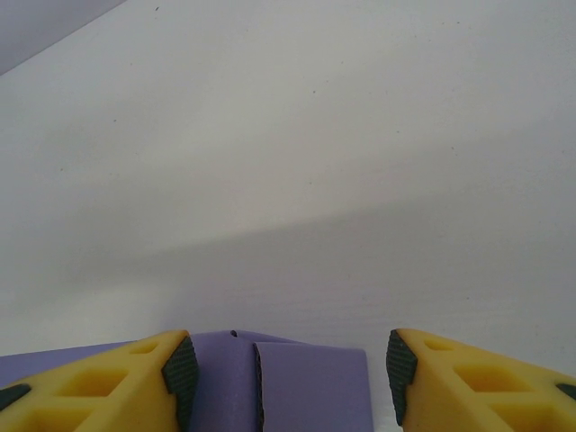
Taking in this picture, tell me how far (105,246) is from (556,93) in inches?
12.96

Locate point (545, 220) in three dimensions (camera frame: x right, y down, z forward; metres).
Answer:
(0.118, 0.002, 0.160)

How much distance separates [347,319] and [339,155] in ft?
0.329

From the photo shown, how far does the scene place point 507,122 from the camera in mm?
183

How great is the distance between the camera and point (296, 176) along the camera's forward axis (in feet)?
0.762

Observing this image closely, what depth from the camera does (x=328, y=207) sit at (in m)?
0.214

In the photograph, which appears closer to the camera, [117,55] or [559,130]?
[559,130]

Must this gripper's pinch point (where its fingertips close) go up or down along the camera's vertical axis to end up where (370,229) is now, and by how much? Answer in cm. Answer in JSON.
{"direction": "up", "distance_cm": 2.8}

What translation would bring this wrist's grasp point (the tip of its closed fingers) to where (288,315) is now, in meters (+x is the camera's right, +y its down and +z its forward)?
(-0.002, 0.022, 0.108)

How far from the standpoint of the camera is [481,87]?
0.196m

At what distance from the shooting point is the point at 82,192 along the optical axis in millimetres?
344

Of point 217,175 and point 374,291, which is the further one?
point 217,175

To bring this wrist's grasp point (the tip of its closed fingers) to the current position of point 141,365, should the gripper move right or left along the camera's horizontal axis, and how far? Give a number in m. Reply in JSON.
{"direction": "left", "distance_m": 0.031}

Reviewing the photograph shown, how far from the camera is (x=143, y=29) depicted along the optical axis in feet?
1.321

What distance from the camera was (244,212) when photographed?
0.242m

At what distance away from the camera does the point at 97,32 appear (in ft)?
1.501

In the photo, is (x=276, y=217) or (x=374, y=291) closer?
(x=374, y=291)

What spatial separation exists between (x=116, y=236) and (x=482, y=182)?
0.275m

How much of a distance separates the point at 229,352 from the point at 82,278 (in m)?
0.260

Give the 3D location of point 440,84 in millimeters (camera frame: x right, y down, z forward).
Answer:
(90, -78, 208)

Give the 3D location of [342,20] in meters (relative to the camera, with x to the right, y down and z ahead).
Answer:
(0.040, -0.147, 0.262)

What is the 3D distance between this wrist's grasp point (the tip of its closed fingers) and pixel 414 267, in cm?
10.6

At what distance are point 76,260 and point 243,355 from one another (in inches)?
10.98

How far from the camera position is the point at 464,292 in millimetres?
165

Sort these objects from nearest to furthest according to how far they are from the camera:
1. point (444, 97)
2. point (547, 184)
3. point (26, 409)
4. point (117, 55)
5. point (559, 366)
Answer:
point (26, 409)
point (559, 366)
point (547, 184)
point (444, 97)
point (117, 55)

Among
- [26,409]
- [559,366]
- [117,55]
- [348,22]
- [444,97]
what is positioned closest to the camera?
[26,409]

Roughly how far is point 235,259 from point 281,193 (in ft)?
0.173
